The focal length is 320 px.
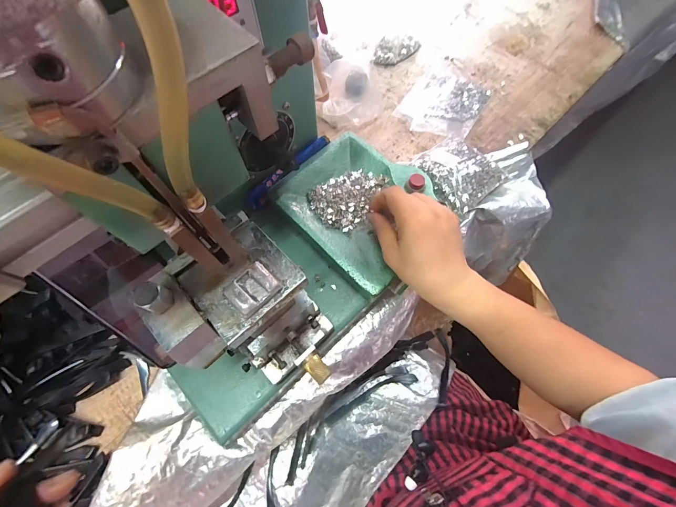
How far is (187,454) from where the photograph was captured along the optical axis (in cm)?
35.0

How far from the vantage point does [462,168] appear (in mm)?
494

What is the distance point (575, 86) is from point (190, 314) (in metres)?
0.98

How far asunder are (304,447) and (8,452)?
33.8cm

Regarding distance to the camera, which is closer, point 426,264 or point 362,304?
point 426,264

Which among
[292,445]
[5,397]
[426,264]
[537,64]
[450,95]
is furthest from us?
[537,64]

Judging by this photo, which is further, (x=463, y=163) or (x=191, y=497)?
(x=463, y=163)

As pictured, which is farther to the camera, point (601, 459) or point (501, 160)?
point (501, 160)

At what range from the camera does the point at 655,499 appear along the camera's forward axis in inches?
6.93

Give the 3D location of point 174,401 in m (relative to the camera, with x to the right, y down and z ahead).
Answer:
(-0.195, 0.176, 0.381)

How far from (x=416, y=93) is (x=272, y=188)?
39.4cm

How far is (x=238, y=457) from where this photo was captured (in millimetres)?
356

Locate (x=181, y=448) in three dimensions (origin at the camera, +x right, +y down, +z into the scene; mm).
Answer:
(-172, 215, 350)

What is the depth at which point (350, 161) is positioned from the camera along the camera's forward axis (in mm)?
451

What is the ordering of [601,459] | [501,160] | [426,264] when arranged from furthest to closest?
[501,160] → [426,264] → [601,459]

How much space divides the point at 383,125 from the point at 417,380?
44.0 cm

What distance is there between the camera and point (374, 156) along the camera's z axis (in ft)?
1.46

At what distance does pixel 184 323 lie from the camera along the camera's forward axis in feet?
0.74

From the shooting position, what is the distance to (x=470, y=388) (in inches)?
20.57

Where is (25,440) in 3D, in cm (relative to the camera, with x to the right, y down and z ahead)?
(-34.8, 20.8, 35.4)

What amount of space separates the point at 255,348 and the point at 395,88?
0.57 metres

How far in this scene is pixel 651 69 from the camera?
71.93 inches

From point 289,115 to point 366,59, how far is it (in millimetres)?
391
